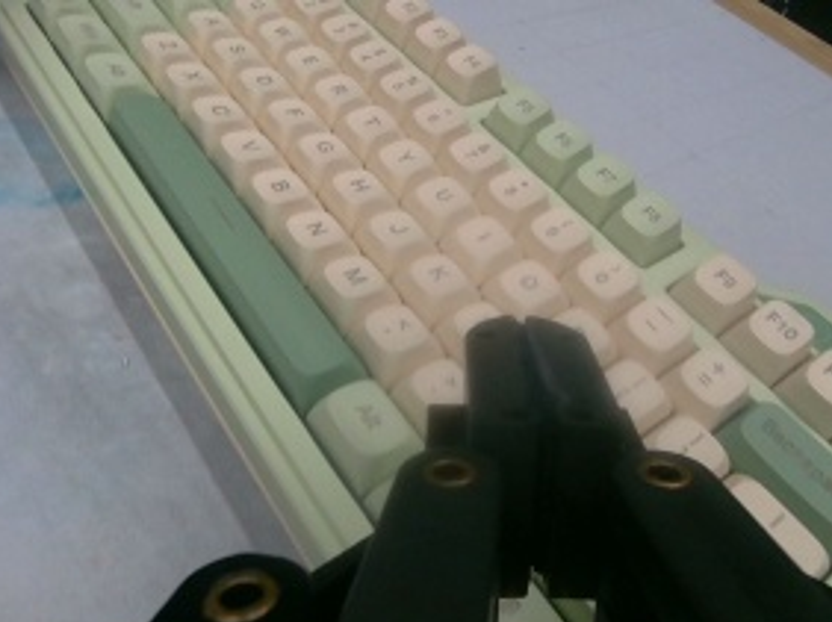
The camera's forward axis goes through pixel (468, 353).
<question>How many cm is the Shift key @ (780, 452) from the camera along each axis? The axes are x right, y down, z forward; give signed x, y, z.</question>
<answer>7.1, 2.3, 14.5</answer>
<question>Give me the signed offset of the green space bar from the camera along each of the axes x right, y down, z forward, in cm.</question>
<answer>-3.5, 0.2, 14.3</answer>
